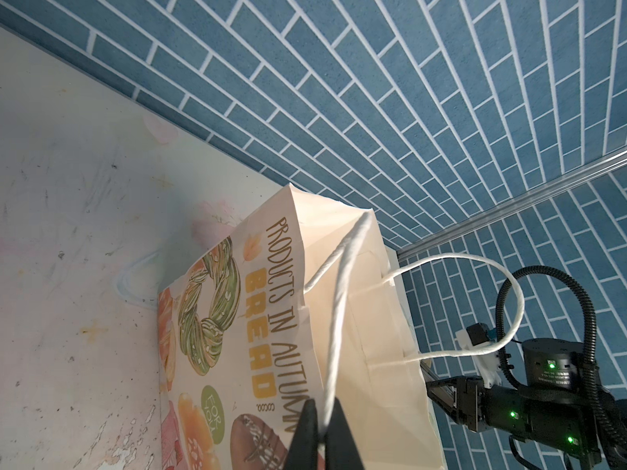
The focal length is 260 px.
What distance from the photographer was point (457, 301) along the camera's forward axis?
838 millimetres

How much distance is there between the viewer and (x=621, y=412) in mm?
279

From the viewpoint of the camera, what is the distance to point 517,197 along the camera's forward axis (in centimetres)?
78.7

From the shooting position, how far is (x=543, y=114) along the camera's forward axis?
0.558 m

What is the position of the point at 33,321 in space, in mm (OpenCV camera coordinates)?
(-273, 79, 259)

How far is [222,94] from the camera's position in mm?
475

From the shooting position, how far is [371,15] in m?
0.401

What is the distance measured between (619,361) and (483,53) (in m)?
0.695

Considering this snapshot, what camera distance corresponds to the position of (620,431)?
0.259 metres

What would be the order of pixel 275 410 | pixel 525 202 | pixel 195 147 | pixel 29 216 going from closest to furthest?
pixel 275 410, pixel 29 216, pixel 195 147, pixel 525 202

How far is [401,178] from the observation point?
0.680 m

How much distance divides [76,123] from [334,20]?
37.9 centimetres

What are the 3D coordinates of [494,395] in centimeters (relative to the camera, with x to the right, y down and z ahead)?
(26.2, 21.6, 35.5)

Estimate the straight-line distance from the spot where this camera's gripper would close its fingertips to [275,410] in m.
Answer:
0.066

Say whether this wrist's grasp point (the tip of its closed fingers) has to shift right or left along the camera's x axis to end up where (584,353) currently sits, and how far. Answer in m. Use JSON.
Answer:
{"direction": "right", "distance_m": 0.315}

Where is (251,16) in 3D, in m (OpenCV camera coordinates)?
(-0.086, -0.284, 0.395)

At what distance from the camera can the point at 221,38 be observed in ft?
1.354

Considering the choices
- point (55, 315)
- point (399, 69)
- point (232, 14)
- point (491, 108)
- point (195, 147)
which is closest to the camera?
point (55, 315)

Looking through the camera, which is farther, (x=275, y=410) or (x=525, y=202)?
(x=525, y=202)

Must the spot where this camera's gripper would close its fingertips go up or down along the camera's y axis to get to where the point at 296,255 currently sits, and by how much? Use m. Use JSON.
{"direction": "up", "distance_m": 0.045}

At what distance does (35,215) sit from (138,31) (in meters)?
0.272

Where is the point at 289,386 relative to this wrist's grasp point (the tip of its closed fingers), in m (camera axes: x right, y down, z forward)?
(-0.015, 0.018, 0.046)

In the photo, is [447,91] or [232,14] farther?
[447,91]

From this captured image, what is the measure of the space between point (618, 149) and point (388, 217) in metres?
0.583

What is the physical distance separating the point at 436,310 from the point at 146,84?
37.00 inches

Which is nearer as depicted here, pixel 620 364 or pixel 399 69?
pixel 399 69

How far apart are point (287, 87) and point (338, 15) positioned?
124 millimetres
